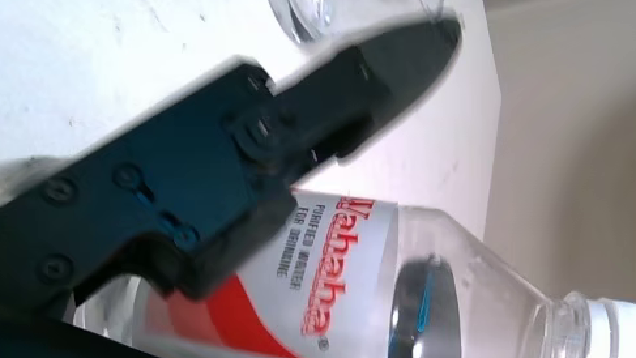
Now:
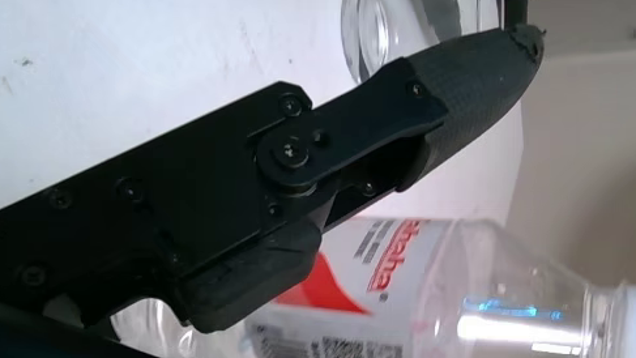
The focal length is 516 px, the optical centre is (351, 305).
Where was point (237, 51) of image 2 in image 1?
[130, 8]
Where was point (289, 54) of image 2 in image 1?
[199, 8]
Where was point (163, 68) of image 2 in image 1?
[34, 31]
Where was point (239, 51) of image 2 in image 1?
[134, 8]
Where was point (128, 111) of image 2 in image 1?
out of view
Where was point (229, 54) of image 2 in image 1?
[120, 11]
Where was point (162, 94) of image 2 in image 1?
[38, 62]
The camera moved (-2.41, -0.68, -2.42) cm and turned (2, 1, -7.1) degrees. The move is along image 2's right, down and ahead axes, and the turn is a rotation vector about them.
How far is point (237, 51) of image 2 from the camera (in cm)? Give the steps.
Match in image 1: (130, 8)
Lens distortion: small
Without the rotation = (130, 8) rotated by (-2, -1, 7.1) degrees = (161, 5)
Shift in x = 161 − 237 = -76 px
Pixels from centre = 161 − 351 = -190 px
Depth = (focal length × move right − pixels from centre × move ahead) ÷ shift = (516 × (-2.41) − (-190) × (-2.42)) ÷ (-76) = (-1243.56 − 459.8) ÷ (-76) = -1703.36 ÷ (-76) = 22.4 cm
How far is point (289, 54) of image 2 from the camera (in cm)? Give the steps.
Match in image 1: (199, 8)
Lens distortion: small
Without the rotation = (199, 8) rotated by (-2, -1, 7.1) degrees = (229, 14)
Shift in x = 229 − 289 = -60 px
Pixels from centre = 229 − 351 = -122 px
Depth = (focal length × move right − pixels from centre × move ahead) ÷ shift = (516 × (-2.41) − (-122) × (-2.42)) ÷ (-60) = (-1243.56 − 295.24) ÷ (-60) = -1538.8 ÷ (-60) = 25.6 cm
